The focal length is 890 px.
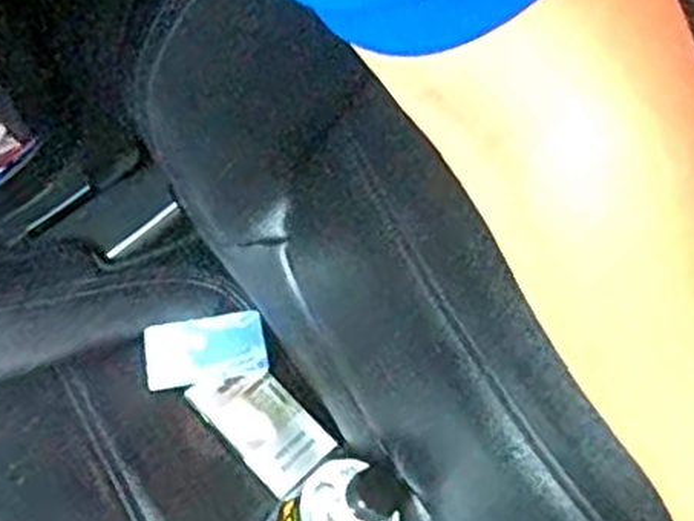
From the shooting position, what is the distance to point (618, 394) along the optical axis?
0.284 m

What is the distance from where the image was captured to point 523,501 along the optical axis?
19.45 inches

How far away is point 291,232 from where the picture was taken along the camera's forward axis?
1.913ft

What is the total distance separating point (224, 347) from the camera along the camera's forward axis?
650 millimetres

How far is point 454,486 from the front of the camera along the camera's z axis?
20.97 inches

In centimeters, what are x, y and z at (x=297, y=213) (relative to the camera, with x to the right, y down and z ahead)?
(-3.2, -3.0, 57.3)

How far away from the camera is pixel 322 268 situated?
0.572m

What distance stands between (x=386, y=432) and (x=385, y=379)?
3.5 centimetres

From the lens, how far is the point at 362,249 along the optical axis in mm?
537

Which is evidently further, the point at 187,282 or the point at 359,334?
the point at 187,282

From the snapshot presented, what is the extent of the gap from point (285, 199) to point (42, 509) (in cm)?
26.6

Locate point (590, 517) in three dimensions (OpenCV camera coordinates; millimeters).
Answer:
(126, 132, 461)

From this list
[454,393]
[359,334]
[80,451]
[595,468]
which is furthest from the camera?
[80,451]

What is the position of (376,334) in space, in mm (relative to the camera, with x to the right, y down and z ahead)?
(18, 46, 552)

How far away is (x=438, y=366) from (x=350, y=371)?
84mm

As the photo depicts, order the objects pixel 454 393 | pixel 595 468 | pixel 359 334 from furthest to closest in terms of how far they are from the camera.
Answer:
pixel 359 334 → pixel 454 393 → pixel 595 468

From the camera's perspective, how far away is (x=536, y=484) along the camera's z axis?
0.481m

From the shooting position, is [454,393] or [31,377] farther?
[31,377]

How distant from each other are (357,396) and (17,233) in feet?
0.937

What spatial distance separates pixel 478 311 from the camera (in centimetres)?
48.1

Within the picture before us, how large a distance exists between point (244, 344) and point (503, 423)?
23.2 centimetres

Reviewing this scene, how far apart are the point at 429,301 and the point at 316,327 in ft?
0.376
